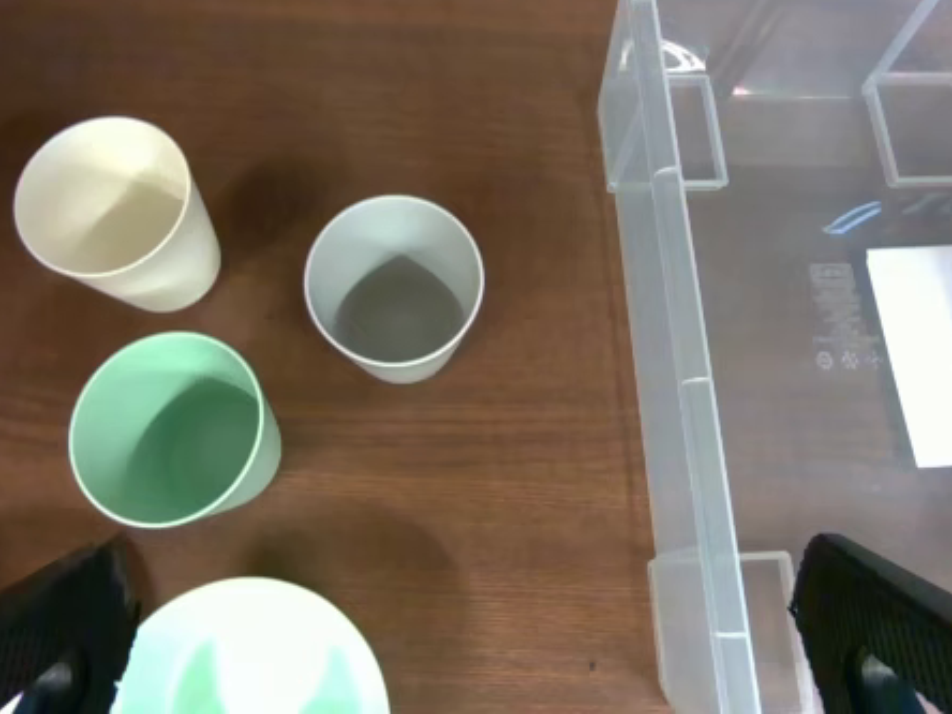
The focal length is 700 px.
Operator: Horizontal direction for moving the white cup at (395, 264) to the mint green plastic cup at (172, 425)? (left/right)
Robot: left
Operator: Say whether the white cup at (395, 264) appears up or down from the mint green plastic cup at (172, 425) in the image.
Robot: up
